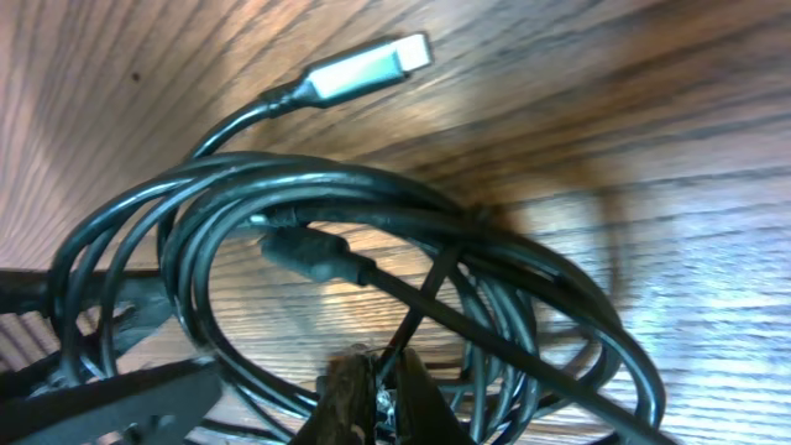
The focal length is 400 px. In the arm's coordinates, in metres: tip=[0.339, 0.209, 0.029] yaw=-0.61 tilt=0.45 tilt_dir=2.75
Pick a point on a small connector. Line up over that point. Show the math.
Small connector: at (372, 67)
Going straight down, the gripper lands at: (445, 276)
Error right in the picture ≈ -0.022 m
Error up in the picture ≈ 0.060 m
Picture right, in the arm's axes = (cos(yaw), sin(yaw)) = (cos(-0.61), sin(-0.61)) = (0.820, -0.573)
Picture up, in the arm's axes = (-sin(yaw), cos(yaw)) = (0.573, 0.820)
Move = error right × picture right + error up × picture up = -0.022 × (0.820, -0.573) + 0.060 × (0.573, 0.820) = (0.016, 0.062) m
Goal = tip + move = (0.339, 0.209) + (0.016, 0.062) = (0.355, 0.271) m
Distance to move = √(0.016² + 0.062²) = 0.064 m
Lined up to begin with (within 0.02 m)? 0.064 ≥ 0.02, so no
